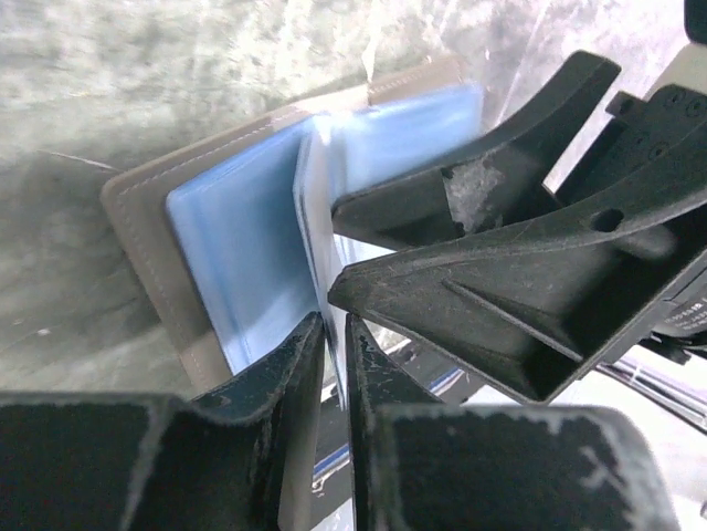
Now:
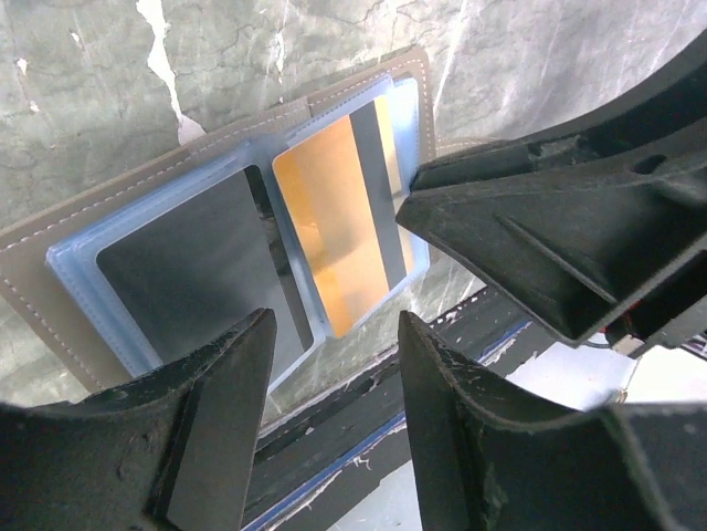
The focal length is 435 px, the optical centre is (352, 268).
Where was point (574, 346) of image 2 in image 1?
moved
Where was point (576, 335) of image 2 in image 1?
moved
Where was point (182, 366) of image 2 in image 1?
on the gripper
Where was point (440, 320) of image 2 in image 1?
hidden
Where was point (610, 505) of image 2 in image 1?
on the gripper
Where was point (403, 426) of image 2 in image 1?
hidden
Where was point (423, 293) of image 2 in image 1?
hidden
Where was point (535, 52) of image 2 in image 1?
hidden
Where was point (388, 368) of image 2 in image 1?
hidden
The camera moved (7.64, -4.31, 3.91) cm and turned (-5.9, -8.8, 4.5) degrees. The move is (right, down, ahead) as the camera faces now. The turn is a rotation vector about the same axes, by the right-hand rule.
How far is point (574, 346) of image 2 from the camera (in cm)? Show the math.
Match in image 1: it moved, so can't triangulate
Estimated depth ≈ 15.5 cm
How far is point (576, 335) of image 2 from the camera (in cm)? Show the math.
Match in image 1: it moved, so can't triangulate
Estimated depth ≈ 15.3 cm
